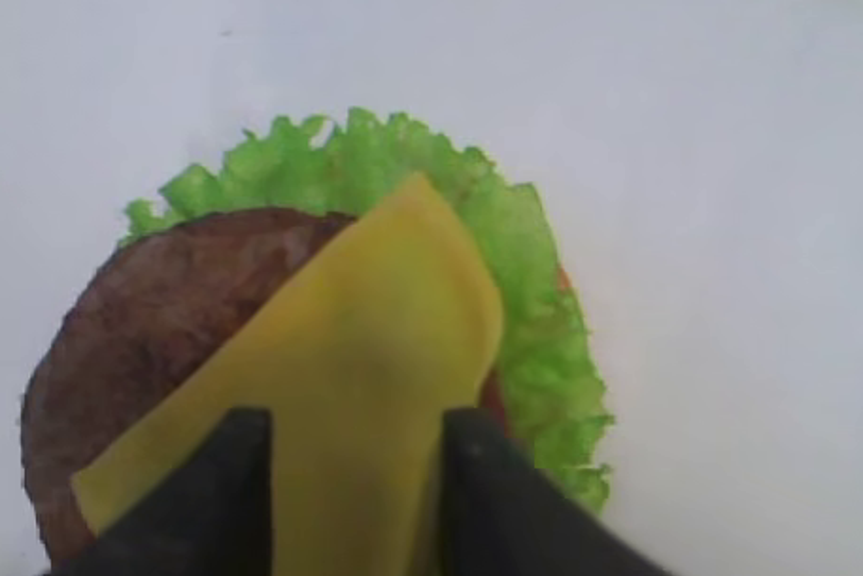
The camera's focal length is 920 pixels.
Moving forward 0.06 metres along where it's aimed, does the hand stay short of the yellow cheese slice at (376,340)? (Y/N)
N.
